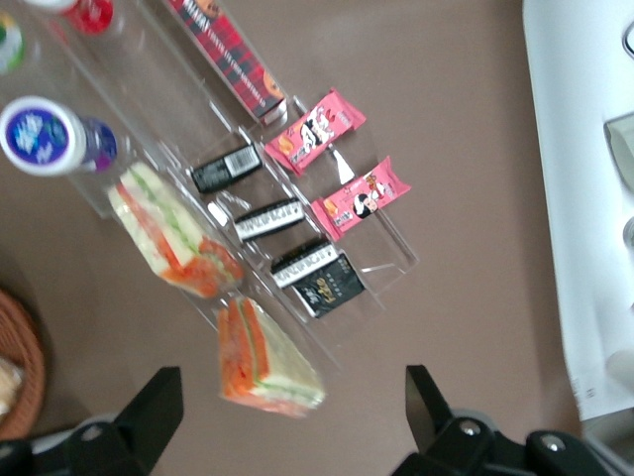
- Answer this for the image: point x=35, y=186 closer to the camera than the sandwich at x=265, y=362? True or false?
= False.
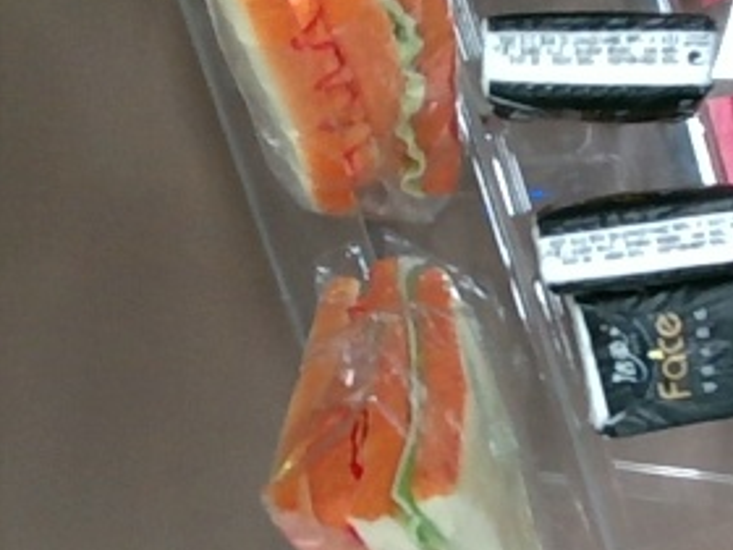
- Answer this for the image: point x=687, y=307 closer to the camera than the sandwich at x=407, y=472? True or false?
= False.
